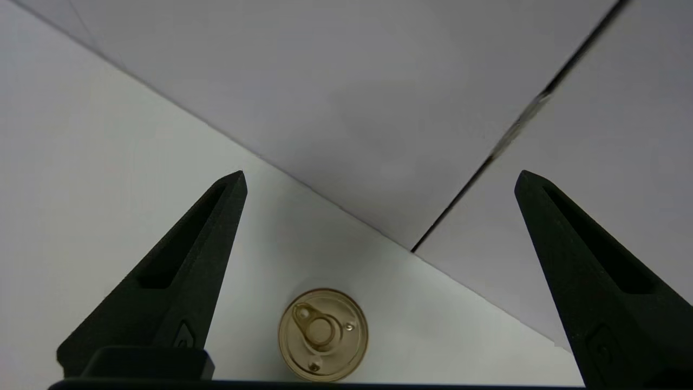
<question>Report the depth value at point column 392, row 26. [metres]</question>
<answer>0.174</answer>
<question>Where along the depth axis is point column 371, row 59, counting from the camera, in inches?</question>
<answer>7.7</answer>
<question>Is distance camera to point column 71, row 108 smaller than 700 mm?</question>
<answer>Yes</answer>
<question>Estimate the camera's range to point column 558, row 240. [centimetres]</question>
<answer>9.2</answer>
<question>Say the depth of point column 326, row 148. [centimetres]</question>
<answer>28.7</answer>
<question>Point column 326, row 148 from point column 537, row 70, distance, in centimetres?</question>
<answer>16.9</answer>
